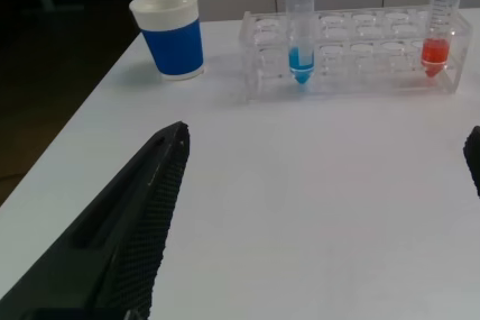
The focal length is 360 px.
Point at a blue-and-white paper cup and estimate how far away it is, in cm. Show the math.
Location: (166, 11)
Endpoints: (145, 37), (199, 32)
Apparent size = sqrt((199 - 145)^2 + (37 - 32)^2) = 54 px
Real size ≈ 6.3 cm
Depth = focal length * real size / apparent size = 360 * 6.3 / 54 = 42.0 cm
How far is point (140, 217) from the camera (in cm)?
8.0
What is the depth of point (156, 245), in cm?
8.8
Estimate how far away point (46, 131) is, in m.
1.712
